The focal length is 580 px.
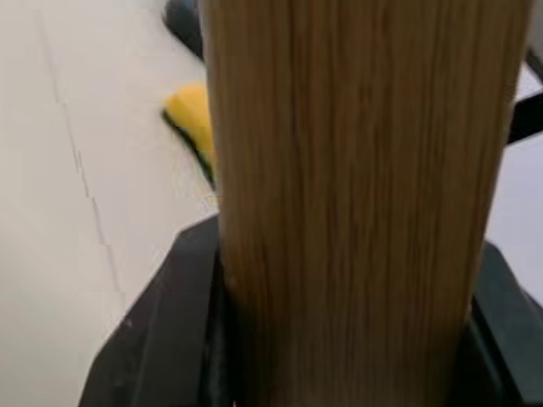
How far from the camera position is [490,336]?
0.214ft

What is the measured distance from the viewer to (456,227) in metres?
0.062

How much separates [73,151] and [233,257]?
28.8 centimetres

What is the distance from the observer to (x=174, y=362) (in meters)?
0.062

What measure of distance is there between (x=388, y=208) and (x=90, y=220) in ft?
0.863

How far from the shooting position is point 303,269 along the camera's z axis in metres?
0.065

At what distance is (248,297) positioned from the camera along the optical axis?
69 mm

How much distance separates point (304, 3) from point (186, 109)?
40.4 centimetres

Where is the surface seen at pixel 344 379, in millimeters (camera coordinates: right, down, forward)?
(9, 22, 73)

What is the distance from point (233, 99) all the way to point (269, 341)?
0.030 metres

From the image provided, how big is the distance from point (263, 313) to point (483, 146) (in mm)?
31

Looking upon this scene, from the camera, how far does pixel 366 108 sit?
5.7 cm

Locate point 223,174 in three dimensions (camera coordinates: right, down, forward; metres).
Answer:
(-0.005, -0.003, 0.065)

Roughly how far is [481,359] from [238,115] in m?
0.037

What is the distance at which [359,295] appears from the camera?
66 millimetres

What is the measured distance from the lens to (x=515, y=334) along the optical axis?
6.5 cm

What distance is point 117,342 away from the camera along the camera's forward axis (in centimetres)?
6.6

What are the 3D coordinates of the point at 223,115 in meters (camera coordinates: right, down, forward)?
(-0.005, -0.009, 0.061)
